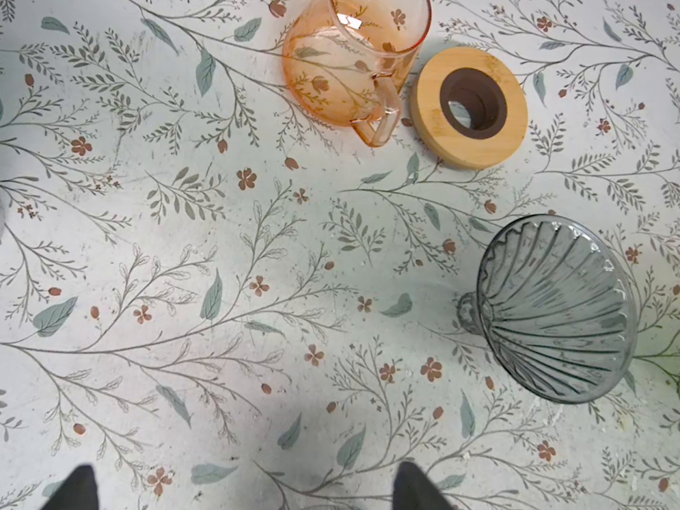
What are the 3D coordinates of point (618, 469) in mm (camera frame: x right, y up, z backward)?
(208, -154, -423)

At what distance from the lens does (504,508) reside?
38.2 cm

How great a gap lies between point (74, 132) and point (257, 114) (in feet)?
0.472

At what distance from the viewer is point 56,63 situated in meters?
0.314

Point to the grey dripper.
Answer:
(555, 307)

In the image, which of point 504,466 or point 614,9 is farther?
point 614,9

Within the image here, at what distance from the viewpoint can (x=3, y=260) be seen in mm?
281

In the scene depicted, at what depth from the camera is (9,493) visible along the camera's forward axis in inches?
10.36

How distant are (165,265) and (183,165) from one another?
0.245 feet

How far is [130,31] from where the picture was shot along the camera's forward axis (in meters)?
0.340

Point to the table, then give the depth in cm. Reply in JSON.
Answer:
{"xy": [154, 243], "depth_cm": 32.1}

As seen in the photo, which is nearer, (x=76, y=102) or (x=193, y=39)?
(x=76, y=102)

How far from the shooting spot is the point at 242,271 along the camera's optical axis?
0.341m

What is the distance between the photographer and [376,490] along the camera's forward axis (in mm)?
349

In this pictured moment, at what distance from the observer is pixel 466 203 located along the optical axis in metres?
0.420

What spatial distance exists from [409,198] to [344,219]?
0.197ft

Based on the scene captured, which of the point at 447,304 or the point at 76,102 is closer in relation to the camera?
the point at 76,102

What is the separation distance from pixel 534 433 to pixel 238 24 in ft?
1.272

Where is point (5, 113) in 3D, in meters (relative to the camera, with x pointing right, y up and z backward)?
(-0.248, 0.099, -0.295)
